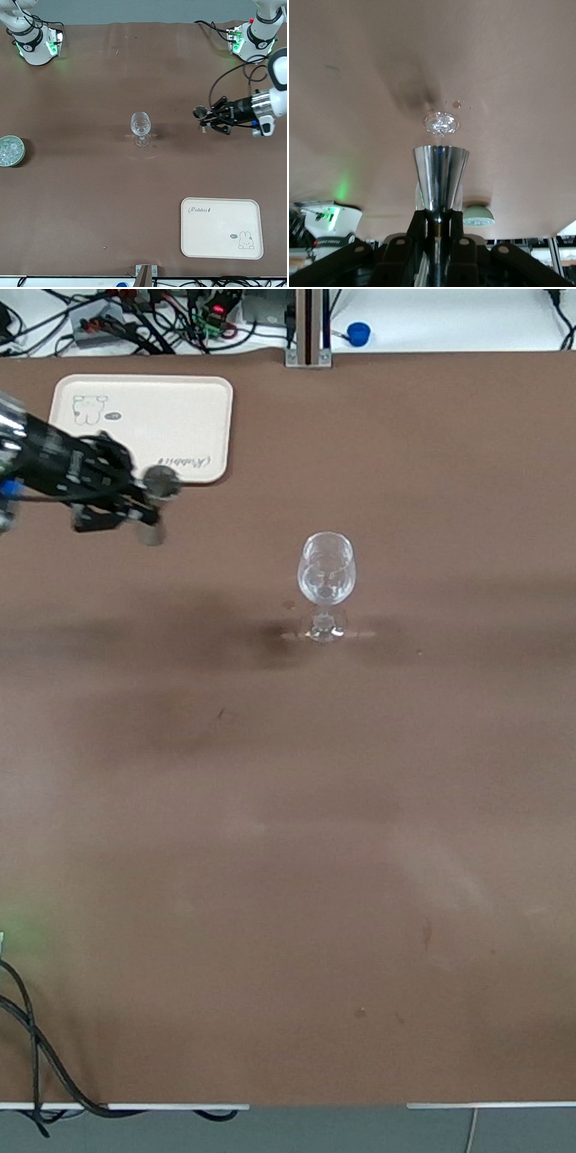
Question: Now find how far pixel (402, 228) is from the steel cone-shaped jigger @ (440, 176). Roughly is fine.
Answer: 117 cm.

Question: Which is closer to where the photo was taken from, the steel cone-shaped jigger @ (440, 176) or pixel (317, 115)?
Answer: The steel cone-shaped jigger @ (440, 176).

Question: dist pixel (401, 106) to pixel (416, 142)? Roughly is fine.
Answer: 12 cm.

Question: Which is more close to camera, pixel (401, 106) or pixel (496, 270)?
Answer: Pixel (496, 270).

